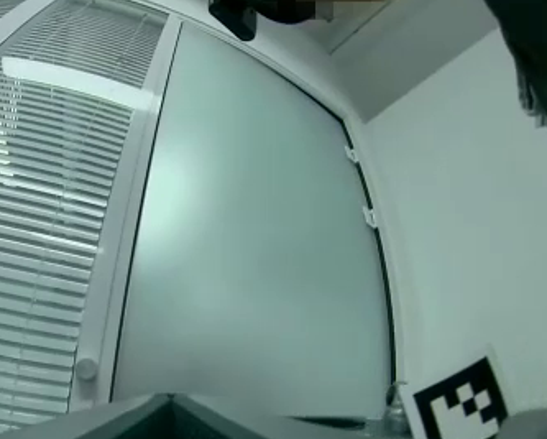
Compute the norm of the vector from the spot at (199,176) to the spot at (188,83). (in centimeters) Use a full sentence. The real-world distance between the spot at (199,176) and the spot at (188,83) is approximately 31.5 cm.
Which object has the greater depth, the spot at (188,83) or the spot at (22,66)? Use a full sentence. Of the spot at (188,83) and the spot at (22,66), the one sitting further away is the spot at (188,83).
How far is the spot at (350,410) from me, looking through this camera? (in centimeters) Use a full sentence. From the lens, the spot at (350,410) is about 54.2 cm away.
